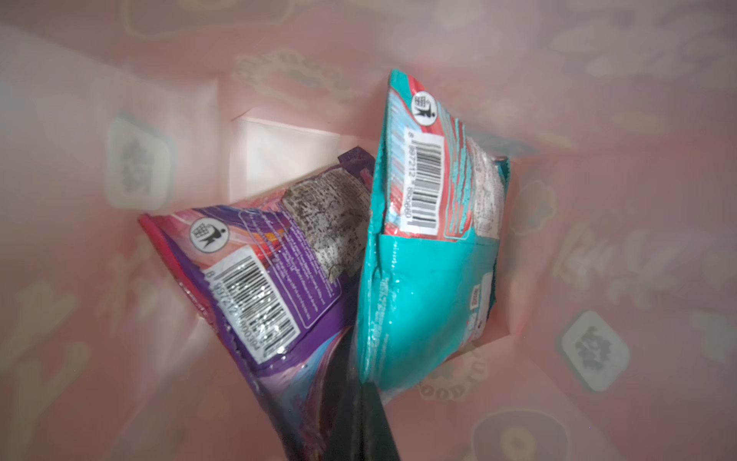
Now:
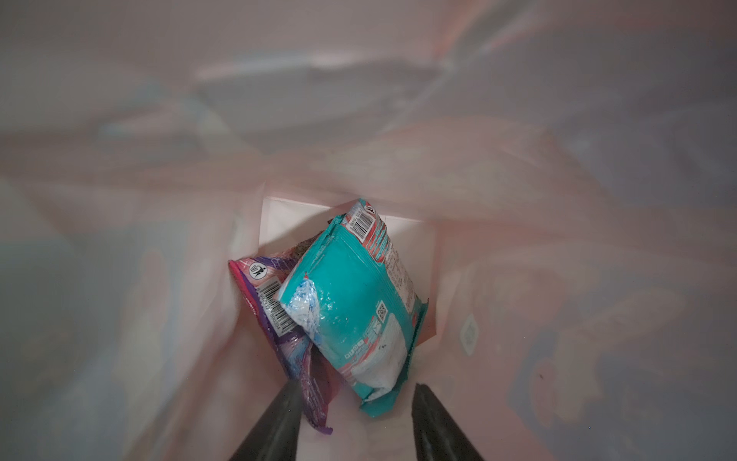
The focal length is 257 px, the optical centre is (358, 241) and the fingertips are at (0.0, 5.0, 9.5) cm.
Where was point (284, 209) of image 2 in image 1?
[270, 138]
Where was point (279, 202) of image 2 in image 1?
[260, 126]
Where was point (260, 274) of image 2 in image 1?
[214, 242]
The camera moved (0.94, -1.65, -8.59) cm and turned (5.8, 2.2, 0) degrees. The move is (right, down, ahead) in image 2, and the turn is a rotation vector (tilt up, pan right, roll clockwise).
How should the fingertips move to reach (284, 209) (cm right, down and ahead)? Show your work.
Match in image 1: (270, 138)
Lens distortion: small
Without the rotation = (270, 138) rotated by (-5.8, -2.2, 0) degrees = (262, 166)
Parallax in y = 166 - 209 = -43 px
Pixels from centre = 166 - 241 = -75 px
Depth = (focal length * move down - pixels from centre * move ahead) / parallax = (257 * (-1.65) - (-75) * (-8.59)) / (-43) = (-424.05 - 644.25) / (-43) = -1068.3 / (-43) = 24.8 cm
Right of the camera ≈ -7.2 cm
Down from the camera ≈ -2.9 cm
From the fingertips = (right, down, depth) - fingertips = (-7.2, -2.9, 24.8) - (0.0, 5.0, 9.5) = (-7.2, -7.9, 15.3) cm
Between the fingers? no
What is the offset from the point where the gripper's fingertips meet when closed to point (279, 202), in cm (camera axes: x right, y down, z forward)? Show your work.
Match in image 1: (260, 126)
Lens distortion: small
Without the rotation = (260, 126) rotated by (-5.8, -2.2, 0) degrees = (253, 155)
Parallax in y = 155 - 202 = -47 px
Pixels from centre = 155 - 241 = -86 px
Depth = (focal length * move down - pixels from centre * move ahead) / parallax = (257 * (-1.65) - (-86) * (-8.59)) / (-47) = (-424.05 - 738.74) / (-47) = -1162.79 / (-47) = 24.7 cm
Right of the camera = (x - centre x) * depth / focal length = (279 - 358) * 24.7 / 257 = -7.6 cm
Down from the camera = (y - centre y) * depth / focal length = (202 - 241) * 24.7 / 257 = -3.7 cm
From the fingertips = (right, down, depth) - fingertips = (-7.6, -3.7, 24.7) - (0.0, 5.0, 9.5) = (-7.6, -8.7, 15.2) cm
Between the fingers? no
